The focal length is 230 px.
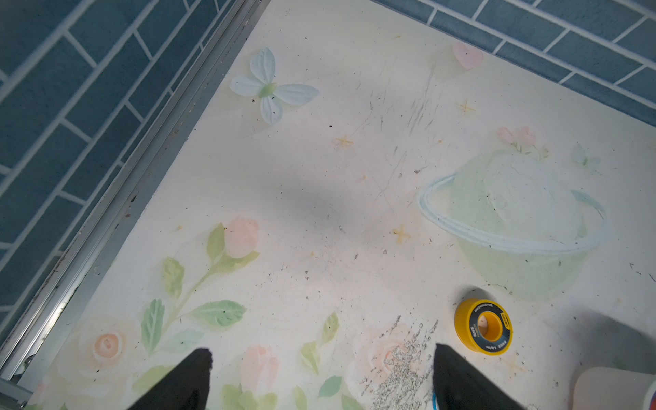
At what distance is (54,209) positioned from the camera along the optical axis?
258 millimetres

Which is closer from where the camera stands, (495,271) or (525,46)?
(495,271)

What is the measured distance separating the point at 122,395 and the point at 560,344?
1.588 ft

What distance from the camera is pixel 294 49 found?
342mm

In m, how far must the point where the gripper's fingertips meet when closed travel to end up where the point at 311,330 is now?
0.168

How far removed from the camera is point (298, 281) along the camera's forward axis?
26.1 centimetres

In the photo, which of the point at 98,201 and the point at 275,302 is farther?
the point at 98,201

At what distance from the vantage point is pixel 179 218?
26.7 cm

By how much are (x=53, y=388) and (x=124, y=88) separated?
311mm

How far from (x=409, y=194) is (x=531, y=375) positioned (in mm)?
238

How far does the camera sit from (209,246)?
0.262m

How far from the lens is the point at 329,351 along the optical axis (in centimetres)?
24.7

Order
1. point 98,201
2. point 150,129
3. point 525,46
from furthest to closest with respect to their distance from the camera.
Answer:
point 525,46 → point 150,129 → point 98,201

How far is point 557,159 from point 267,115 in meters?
0.431

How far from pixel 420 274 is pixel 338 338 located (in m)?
0.120

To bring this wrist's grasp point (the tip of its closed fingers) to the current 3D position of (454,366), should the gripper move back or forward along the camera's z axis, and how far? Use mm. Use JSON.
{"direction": "back", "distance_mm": 19}

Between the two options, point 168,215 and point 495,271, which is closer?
point 168,215

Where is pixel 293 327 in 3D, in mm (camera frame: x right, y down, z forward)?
(-29, 109, 249)

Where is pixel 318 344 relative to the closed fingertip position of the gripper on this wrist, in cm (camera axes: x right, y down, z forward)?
(-0.3, 7.5, 15.2)

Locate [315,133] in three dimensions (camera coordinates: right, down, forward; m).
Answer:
(-0.007, -0.108, 0.311)

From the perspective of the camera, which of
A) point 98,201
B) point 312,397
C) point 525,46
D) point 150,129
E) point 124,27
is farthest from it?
point 525,46

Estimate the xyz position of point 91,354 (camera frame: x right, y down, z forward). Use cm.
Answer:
(-22.7, 12.4, 22.6)

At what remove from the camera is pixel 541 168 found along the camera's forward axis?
0.336m

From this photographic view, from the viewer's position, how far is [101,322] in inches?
9.20

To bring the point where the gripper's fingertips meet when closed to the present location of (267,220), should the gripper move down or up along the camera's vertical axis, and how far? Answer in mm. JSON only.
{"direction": "up", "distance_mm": 49}

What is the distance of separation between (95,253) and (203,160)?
0.520ft

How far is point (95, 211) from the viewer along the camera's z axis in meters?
0.298
